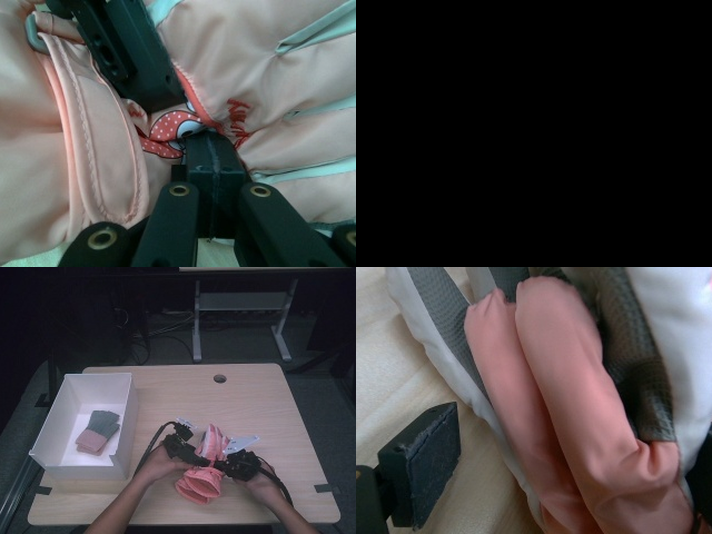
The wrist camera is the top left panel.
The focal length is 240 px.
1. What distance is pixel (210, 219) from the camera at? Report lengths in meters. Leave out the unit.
0.078
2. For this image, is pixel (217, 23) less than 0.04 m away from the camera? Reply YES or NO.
NO
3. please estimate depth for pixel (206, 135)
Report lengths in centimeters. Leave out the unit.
9.9
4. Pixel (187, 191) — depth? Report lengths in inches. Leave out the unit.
2.7
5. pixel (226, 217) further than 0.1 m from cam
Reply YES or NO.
NO
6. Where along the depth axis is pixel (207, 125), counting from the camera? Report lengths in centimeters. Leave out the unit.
9.8
